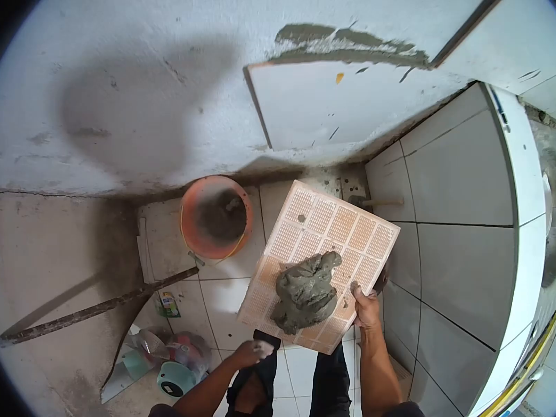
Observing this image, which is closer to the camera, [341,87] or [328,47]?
[328,47]

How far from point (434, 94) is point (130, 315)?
1216 mm

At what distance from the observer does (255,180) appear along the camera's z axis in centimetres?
89.1

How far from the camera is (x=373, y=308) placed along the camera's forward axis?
388 mm

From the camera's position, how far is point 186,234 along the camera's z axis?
76.8cm

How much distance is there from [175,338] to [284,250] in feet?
2.924

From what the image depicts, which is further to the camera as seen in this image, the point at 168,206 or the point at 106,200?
the point at 168,206

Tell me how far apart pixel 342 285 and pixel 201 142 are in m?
0.437

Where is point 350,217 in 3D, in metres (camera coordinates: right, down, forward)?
(0.145, 0.019, 0.415)

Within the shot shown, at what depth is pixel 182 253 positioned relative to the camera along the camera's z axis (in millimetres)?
973

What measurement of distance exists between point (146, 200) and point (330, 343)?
1.007 metres

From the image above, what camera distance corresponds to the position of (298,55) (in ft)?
0.659

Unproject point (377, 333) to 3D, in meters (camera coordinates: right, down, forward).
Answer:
(0.213, 0.276, 0.376)

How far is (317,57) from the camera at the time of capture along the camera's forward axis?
0.656 ft

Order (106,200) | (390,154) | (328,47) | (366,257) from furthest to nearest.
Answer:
(106,200) → (390,154) → (366,257) → (328,47)

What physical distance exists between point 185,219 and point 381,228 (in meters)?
0.677

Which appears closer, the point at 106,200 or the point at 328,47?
the point at 328,47

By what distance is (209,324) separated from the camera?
936mm

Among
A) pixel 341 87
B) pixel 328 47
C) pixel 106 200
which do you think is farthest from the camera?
pixel 106 200

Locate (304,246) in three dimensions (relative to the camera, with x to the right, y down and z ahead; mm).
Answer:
(54, 77, 429)

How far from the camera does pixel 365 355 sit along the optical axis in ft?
1.187

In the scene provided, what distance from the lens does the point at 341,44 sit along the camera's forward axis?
0.181 metres

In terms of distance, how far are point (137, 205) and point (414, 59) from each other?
1199mm
